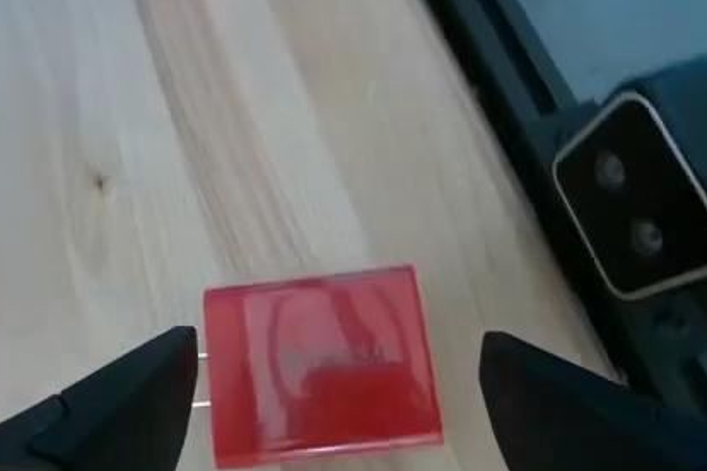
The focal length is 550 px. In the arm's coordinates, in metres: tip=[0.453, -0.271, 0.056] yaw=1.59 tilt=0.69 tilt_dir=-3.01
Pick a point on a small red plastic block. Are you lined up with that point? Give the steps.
Small red plastic block: pixel (321, 364)
Spot straight below the gripper: (338, 372)
Error right in the picture ≈ -0.004 m
Error up in the picture ≈ 0.002 m
Picture right, in the arm's axes = (cos(yaw), sin(yaw)) = (cos(1.59), sin(1.59)) = (-0.019, 1.000)
Picture up, in the arm's axes = (-sin(yaw), cos(yaw)) = (-1.000, -0.019)
Move = error right × picture right + error up × picture up = -0.004 × (-0.019, 1.000) + 0.002 × (-1.000, -0.019) = (-0.002, -0.004) m
Target = tip + move = (0.453, -0.271) + (-0.002, -0.004) = (0.451, -0.275) m
Length of the move = √((-0.002)² + (-0.004)²) = 0.004 m
Lined up (within 0.02 m)? 0.004 < 0.02, so yes
